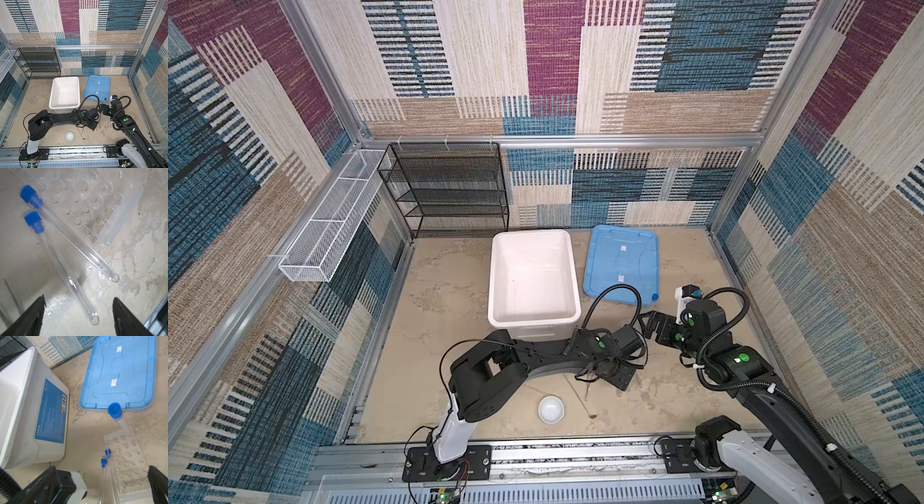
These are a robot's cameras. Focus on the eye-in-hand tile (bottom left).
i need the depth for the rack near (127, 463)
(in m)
About 0.220m

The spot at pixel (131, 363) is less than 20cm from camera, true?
No

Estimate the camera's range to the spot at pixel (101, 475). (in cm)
About 25.1cm

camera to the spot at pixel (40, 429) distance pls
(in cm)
About 28.1cm

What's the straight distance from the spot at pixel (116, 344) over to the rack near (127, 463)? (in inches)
About 15.8in

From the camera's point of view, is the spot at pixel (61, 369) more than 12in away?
Yes

